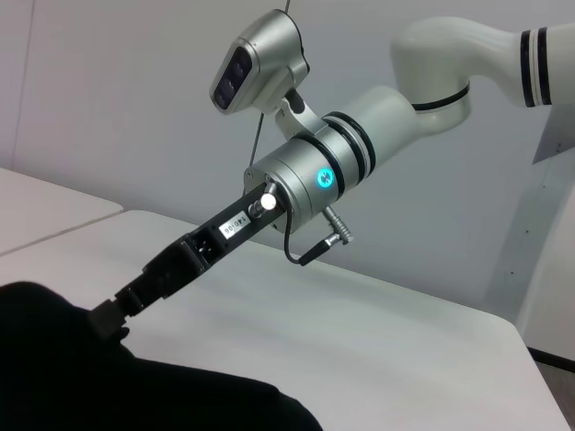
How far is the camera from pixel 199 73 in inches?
33.02

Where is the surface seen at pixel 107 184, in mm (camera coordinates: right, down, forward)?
(-290, -50, 905)

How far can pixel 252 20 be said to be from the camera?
80.9 cm

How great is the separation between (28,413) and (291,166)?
0.242m

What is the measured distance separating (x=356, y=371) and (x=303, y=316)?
0.364 ft

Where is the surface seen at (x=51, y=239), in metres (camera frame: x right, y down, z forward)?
(-0.279, 0.028, 0.669)

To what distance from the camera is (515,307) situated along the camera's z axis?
2.134 m

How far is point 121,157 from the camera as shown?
890 mm

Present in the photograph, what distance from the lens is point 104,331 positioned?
16.09 inches

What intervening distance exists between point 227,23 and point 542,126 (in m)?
0.462

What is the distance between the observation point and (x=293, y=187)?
1.367ft

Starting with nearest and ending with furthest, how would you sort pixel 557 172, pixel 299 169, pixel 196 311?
pixel 299 169 < pixel 196 311 < pixel 557 172

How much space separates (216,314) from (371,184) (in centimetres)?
35.3

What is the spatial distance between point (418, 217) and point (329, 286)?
0.180 metres

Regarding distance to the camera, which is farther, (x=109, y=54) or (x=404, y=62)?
(x=109, y=54)

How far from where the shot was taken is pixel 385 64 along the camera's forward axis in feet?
2.582

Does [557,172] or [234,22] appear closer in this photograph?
[234,22]

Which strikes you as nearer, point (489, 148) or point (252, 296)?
point (252, 296)

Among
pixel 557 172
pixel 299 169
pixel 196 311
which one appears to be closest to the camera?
pixel 299 169

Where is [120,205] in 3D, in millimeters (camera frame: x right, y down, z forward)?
(-269, -16, 906)

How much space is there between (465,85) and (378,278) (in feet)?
1.368

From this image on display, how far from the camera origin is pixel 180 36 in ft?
2.730

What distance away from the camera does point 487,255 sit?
2.682ft
